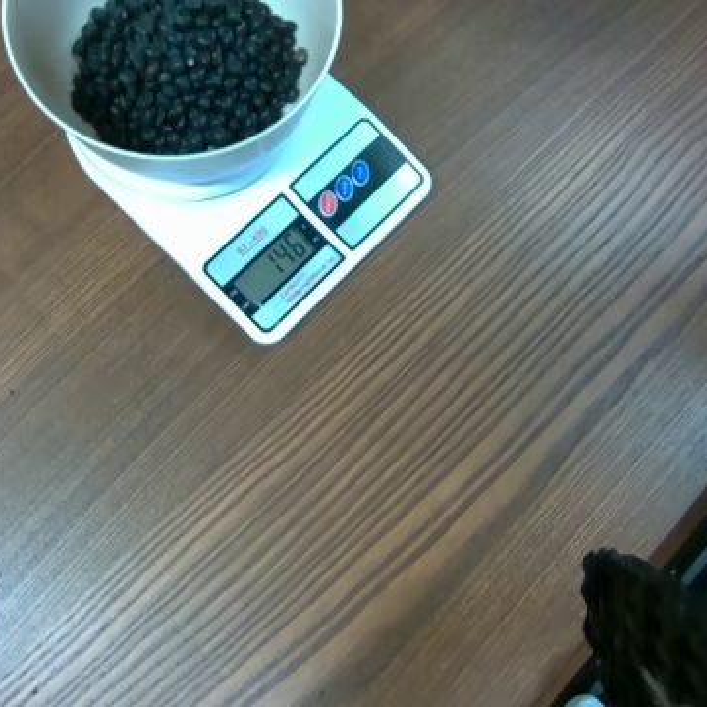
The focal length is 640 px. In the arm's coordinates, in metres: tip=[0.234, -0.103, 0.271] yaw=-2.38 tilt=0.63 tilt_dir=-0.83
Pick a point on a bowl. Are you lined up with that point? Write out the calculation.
Bowl: at (34, 40)
Going straight down, the gripper lands at: (292, 496)
Offset right in the image: about -0.139 m
Offset up in the image: about 0.234 m
Image right, in the arm's axes = (cos(yaw), sin(yaw)) = (cos(-2.38), sin(-2.38)) = (-0.724, -0.690)
Image up, in the arm's axes = (-sin(yaw), cos(yaw)) = (0.690, -0.724)
Move = offset right * image right + offset up * image up = -0.139 * (-0.724, -0.690) + 0.234 * (0.690, -0.724) = (0.262, -0.074) m
Goal = tip + move = (0.234, -0.103) + (0.262, -0.074) = (0.496, -0.177) m
Distance to move = sqrt(0.262^2 + (-0.074)^2) = 0.272 m
Lined up (within 0.02 m)? 0.272 >= 0.02, so no
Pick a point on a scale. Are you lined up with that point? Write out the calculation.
Scale: at (273, 232)
Going straight down, the gripper lands at: (292, 496)
Offset right in the image: about -0.014 m
Offset up in the image: about 0.155 m
Image right, in the arm's axes = (cos(yaw), sin(yaw)) = (cos(-2.38), sin(-2.38)) = (-0.724, -0.690)
Image up, in the arm's axes = (-sin(yaw), cos(yaw)) = (0.690, -0.724)
Move = offset right * image right + offset up * image up = -0.014 * (-0.724, -0.690) + 0.155 * (0.690, -0.724) = (0.117, -0.103) m
Goal = tip + move = (0.234, -0.103) + (0.117, -0.103) = (0.351, -0.206) m
Distance to move = sqrt(0.117^2 + (-0.103)^2) = 0.156 m
Lined up (within 0.02 m)? 0.156 >= 0.02, so no
